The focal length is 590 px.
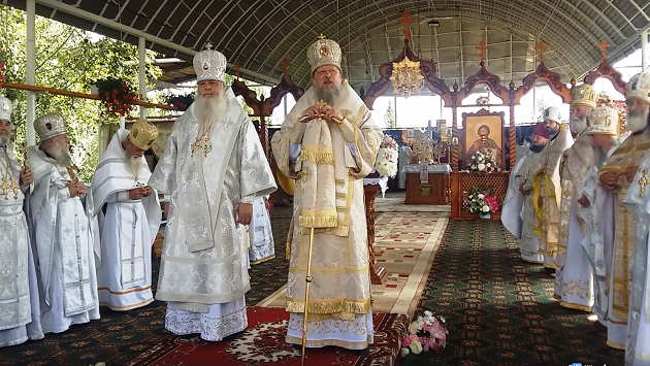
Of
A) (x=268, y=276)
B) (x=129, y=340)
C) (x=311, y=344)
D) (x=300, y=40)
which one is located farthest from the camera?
(x=300, y=40)

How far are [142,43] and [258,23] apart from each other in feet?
18.8

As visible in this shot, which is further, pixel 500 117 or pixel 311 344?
pixel 500 117

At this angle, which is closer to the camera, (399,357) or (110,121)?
(399,357)

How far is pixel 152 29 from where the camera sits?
11.9 m

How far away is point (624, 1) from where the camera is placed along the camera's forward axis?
14078mm

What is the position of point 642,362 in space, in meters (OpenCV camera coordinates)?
(1.74, 0.99, 3.25)

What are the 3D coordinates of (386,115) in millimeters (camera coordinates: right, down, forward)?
(2843, -3106, 27422)

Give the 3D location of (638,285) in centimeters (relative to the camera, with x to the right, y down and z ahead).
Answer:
(186, 61, 351)

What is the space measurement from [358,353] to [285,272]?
3.59 meters

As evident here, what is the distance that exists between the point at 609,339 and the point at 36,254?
447cm

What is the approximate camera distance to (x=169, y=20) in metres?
12.4

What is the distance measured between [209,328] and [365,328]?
1.14 m

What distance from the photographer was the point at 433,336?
423 centimetres

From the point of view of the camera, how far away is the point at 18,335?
451 centimetres

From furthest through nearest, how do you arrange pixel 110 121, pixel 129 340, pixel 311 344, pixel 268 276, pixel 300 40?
1. pixel 300 40
2. pixel 110 121
3. pixel 268 276
4. pixel 129 340
5. pixel 311 344

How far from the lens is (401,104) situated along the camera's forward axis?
2889 centimetres

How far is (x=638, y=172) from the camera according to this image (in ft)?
11.5

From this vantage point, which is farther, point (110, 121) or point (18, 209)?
point (110, 121)

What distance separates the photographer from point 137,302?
567 cm

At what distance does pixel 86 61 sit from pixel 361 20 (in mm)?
11547

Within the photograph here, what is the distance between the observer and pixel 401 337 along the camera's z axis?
4.36 meters

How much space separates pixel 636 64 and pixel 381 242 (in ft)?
45.0
